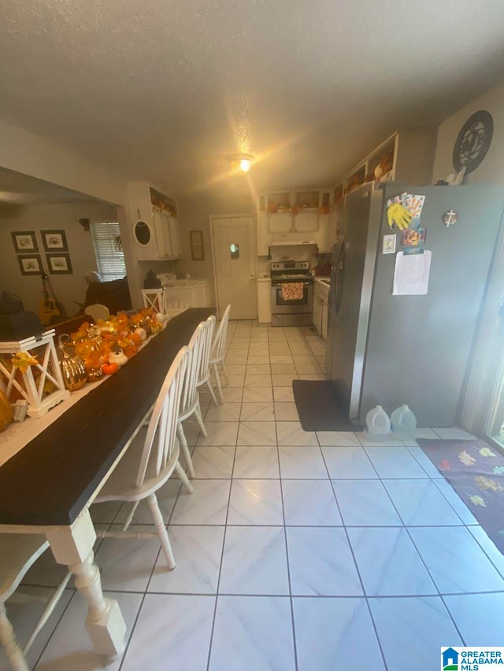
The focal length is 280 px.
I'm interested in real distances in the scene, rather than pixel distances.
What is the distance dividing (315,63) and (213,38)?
55cm

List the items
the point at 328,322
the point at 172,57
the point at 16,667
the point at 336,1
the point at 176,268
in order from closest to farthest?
the point at 16,667 < the point at 336,1 < the point at 172,57 < the point at 328,322 < the point at 176,268

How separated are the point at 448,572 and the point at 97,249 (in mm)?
5998

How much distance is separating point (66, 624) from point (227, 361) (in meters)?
2.57

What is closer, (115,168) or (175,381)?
(175,381)

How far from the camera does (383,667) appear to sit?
0.92 metres

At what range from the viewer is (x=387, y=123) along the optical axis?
2240mm

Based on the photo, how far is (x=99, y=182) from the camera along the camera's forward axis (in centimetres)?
304

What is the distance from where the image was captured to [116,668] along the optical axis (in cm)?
93

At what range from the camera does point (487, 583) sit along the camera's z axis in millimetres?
1136

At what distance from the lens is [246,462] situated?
1799 millimetres

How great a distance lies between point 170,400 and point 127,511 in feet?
2.93

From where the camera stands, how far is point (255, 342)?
4.12m

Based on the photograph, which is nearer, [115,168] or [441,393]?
[441,393]

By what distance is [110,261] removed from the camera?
520 cm

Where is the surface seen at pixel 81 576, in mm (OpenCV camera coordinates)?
(-505, 713, 818)

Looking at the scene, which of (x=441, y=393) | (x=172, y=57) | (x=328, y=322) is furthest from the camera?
(x=328, y=322)

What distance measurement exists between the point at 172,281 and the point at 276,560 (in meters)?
4.19

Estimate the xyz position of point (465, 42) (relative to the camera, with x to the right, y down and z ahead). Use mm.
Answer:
(1063, -1457, 1375)

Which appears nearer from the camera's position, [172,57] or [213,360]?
[172,57]

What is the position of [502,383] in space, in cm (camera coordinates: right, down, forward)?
(166, 32, 183)

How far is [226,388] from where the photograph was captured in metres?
2.79

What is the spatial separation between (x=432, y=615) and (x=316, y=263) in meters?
4.71
